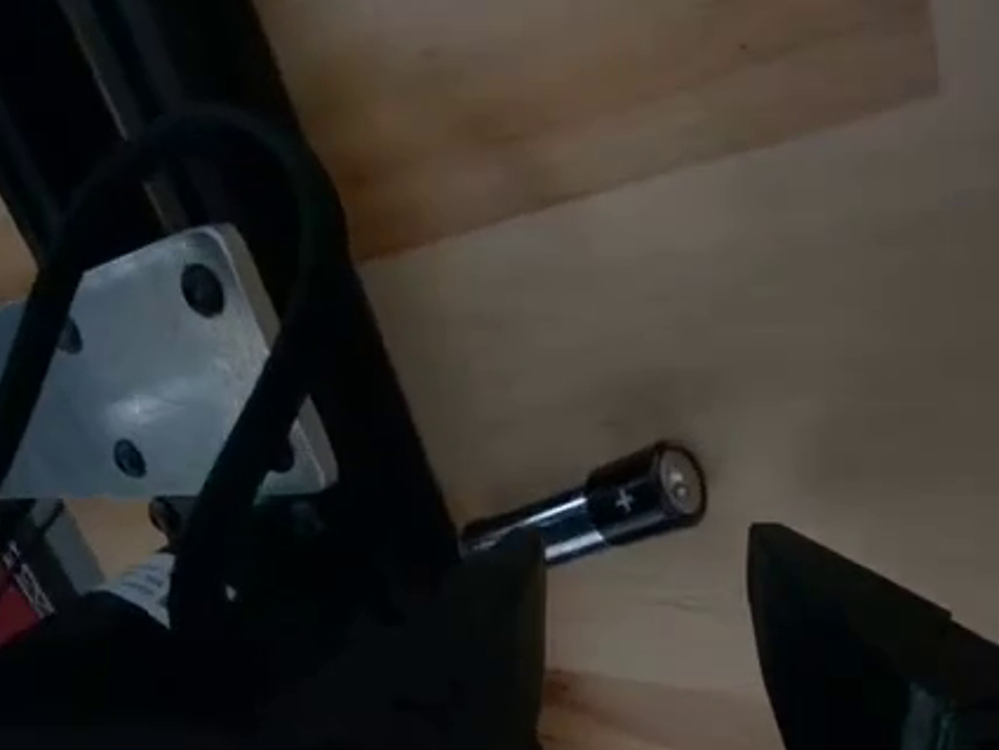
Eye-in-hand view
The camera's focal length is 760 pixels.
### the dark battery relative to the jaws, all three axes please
left by 0.6 centimeters, up by 0.1 centimeters, forward by 1.6 centimeters

